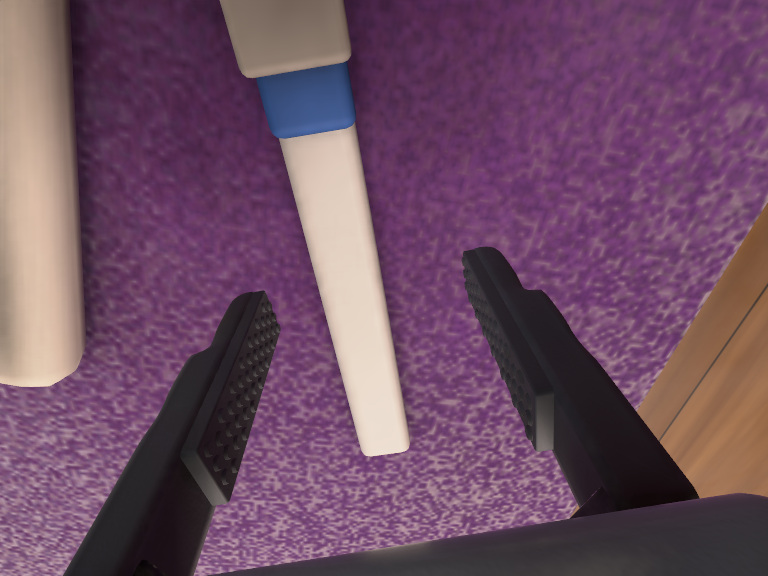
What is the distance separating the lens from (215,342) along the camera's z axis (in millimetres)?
106

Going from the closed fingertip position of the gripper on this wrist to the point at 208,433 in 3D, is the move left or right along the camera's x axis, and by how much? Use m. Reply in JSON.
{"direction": "left", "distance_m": 0.028}

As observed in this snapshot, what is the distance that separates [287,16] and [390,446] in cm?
18.3

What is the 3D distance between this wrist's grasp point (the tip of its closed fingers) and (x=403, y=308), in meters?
0.048

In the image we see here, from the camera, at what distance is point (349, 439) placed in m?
0.219

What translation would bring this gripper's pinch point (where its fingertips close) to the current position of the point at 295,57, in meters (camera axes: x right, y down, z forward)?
(-0.019, -0.061, -0.021)

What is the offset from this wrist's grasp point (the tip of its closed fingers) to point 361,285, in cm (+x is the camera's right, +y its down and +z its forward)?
(-0.3, 0.1, 2.7)

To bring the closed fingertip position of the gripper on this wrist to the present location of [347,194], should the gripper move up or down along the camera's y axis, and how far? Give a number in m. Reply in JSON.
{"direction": "up", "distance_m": 0.031}

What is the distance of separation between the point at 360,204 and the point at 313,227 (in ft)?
0.062

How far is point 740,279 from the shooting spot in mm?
195

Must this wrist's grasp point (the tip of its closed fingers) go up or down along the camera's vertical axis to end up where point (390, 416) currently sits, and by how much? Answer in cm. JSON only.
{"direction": "down", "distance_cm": 6.3}

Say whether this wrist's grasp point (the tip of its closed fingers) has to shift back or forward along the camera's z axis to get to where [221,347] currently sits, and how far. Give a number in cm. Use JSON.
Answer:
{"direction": "back", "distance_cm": 3.3}

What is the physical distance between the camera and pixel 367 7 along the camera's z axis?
0.126 m

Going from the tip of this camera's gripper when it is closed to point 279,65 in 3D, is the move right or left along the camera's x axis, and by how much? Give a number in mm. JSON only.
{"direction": "left", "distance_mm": 23}

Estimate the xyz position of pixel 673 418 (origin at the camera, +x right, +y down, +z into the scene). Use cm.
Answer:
(16.8, 7.6, 24.0)

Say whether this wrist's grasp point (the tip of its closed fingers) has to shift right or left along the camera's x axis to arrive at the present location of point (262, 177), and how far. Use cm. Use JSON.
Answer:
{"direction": "left", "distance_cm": 3.8}

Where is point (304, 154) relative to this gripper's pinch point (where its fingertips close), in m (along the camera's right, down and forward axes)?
(-0.021, -0.042, 0.002)

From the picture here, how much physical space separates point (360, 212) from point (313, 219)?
17mm

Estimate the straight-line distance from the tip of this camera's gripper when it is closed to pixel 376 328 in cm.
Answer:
4.2

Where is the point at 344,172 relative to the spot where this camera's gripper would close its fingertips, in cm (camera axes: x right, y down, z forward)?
(-0.8, -3.7, 0.5)
